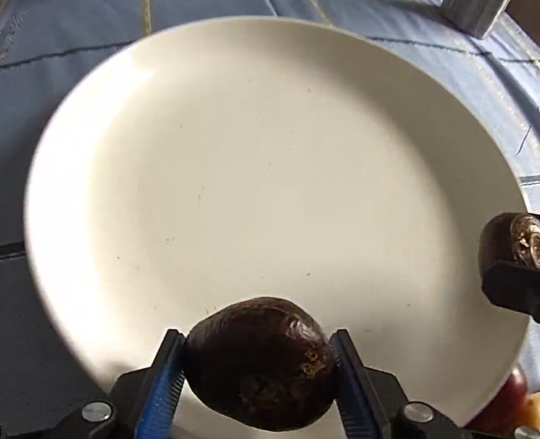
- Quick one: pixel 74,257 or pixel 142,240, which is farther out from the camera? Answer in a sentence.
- Pixel 142,240 is the more distant one.
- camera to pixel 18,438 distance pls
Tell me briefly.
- Somewhere near 63 millimetres.
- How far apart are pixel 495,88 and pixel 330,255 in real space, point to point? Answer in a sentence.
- My estimate is 282 millimetres.
